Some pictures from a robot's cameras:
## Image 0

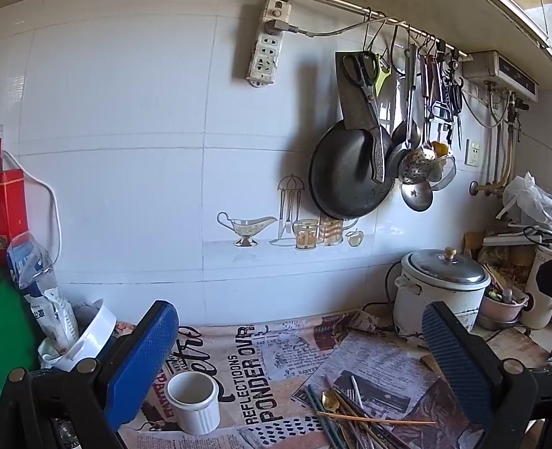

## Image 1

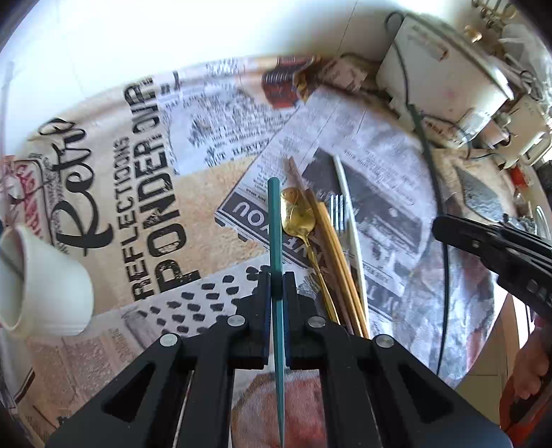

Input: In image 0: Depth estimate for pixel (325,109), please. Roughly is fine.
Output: Roughly 626mm
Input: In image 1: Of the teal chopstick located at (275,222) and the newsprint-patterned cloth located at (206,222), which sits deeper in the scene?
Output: The newsprint-patterned cloth
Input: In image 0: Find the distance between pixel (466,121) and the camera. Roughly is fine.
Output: Roughly 767mm
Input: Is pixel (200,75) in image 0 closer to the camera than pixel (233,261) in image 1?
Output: Nope
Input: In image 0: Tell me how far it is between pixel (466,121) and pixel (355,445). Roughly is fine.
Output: Roughly 953mm
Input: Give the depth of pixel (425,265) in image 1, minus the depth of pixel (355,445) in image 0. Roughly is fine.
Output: -172mm
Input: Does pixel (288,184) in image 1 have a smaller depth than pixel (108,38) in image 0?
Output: Yep
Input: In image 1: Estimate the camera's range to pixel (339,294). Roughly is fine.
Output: Roughly 189mm
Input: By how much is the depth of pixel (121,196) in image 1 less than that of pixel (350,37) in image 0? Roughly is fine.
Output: 395mm
